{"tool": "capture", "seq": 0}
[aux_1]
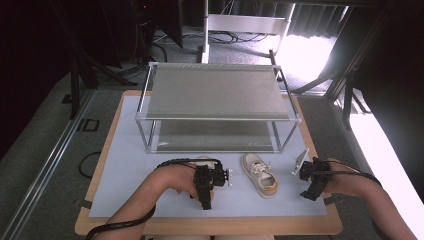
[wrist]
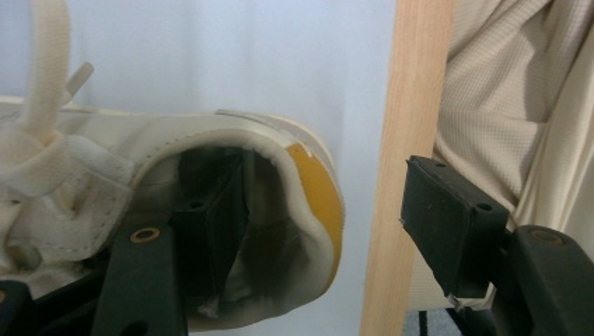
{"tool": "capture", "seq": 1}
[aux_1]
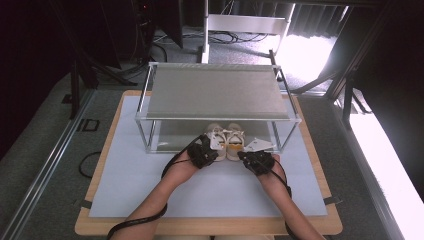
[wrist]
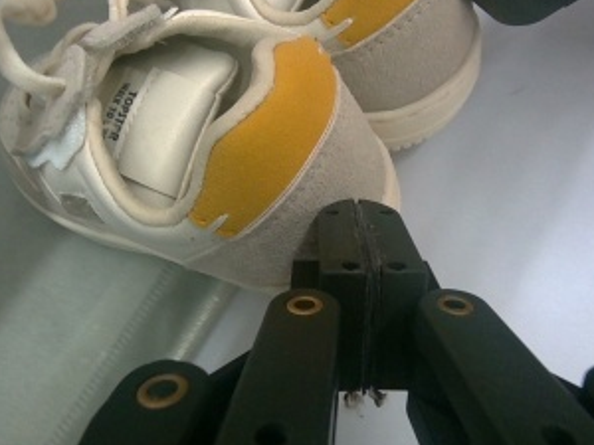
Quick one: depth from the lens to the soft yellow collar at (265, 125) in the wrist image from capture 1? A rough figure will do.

around 8 centimetres

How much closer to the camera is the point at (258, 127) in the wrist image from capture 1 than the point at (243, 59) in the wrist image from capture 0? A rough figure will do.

5 centimetres

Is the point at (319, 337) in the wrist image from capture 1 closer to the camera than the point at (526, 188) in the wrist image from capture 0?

yes

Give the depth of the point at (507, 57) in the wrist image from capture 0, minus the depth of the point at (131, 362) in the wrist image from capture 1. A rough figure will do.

7 centimetres

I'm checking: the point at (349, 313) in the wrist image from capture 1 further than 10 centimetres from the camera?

no

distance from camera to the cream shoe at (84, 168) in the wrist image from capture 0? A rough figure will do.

around 8 centimetres

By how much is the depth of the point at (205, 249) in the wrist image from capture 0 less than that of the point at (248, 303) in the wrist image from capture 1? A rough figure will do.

9 centimetres

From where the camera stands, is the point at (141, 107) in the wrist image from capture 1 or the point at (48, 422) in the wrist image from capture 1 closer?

the point at (141, 107) in the wrist image from capture 1

